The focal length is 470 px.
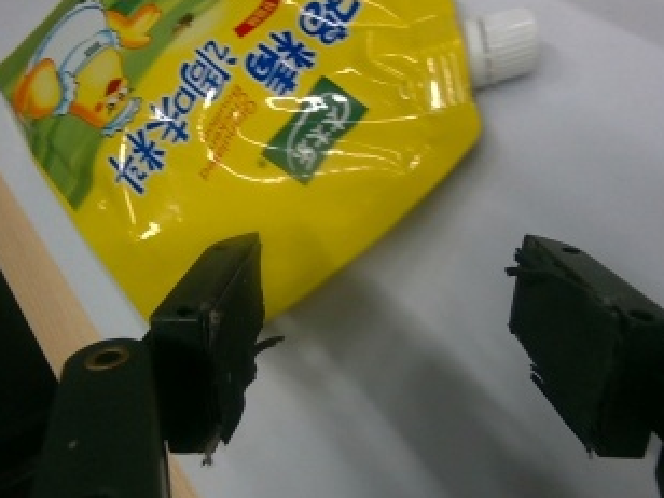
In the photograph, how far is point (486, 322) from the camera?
0.13 m

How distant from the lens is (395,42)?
0.15 m

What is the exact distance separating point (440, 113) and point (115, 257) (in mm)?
121

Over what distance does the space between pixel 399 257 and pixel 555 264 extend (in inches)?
2.56

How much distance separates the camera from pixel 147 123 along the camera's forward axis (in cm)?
17.0

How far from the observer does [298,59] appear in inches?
6.29

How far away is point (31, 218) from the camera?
0.20 meters

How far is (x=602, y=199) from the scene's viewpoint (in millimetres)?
135

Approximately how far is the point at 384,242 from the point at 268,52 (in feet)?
0.26

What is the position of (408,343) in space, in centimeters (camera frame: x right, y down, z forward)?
(2.3, 2.8, 13.7)

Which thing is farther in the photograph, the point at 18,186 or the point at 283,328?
the point at 18,186

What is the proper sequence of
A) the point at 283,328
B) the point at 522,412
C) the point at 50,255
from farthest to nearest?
the point at 50,255 → the point at 283,328 → the point at 522,412

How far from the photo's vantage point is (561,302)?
0.08 m

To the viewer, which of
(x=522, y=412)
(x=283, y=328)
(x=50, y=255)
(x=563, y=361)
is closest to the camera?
(x=563, y=361)

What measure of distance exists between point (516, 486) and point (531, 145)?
99mm

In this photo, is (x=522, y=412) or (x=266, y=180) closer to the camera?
(x=522, y=412)

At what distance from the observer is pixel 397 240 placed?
15.0 centimetres

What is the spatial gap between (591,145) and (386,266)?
73mm

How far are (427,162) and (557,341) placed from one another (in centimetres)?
7.5

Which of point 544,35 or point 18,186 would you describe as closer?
point 544,35

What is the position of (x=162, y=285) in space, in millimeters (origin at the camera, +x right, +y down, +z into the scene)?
(-57, 12, 158)

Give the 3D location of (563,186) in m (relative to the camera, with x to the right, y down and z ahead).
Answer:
(0.070, -0.019, 0.140)

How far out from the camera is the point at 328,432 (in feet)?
0.44
